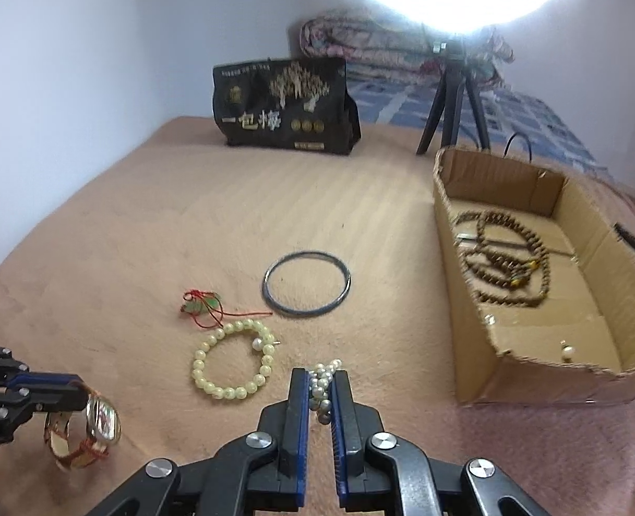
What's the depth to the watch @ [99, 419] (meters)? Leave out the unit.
0.130
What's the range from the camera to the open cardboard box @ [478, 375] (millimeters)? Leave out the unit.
141
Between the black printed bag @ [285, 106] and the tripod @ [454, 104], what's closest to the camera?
tripod
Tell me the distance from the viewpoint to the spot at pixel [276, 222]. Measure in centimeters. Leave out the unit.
32.5
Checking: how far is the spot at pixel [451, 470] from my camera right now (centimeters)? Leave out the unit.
6.3
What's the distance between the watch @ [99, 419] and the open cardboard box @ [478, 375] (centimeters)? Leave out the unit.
20.5
